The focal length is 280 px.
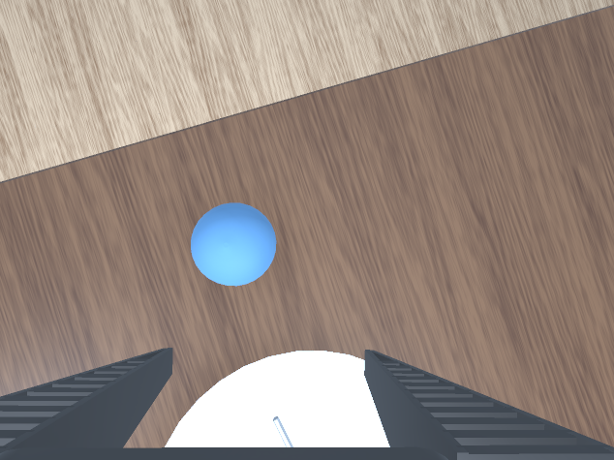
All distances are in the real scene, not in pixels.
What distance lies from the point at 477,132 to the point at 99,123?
1.239 meters

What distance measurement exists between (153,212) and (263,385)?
0.383 feet

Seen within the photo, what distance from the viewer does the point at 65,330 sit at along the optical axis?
161 millimetres

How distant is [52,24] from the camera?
3.336 ft

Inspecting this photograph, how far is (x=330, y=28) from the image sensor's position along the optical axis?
108.3 centimetres

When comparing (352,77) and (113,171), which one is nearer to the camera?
(113,171)

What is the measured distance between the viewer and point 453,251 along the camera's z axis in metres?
0.178

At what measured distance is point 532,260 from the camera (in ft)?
0.593

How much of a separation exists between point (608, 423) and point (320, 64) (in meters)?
1.177

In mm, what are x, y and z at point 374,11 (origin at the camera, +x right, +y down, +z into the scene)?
(260, -845, 1096)

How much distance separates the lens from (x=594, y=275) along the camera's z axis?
183 mm

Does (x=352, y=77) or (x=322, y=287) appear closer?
(x=322, y=287)

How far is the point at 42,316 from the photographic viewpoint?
161mm

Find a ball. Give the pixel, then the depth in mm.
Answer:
(233, 244), 127 mm

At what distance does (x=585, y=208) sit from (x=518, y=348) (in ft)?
0.328

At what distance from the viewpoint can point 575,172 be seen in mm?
184

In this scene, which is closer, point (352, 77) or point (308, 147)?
point (308, 147)

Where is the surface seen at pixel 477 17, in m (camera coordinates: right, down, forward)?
(0.675, -0.837, 1.123)
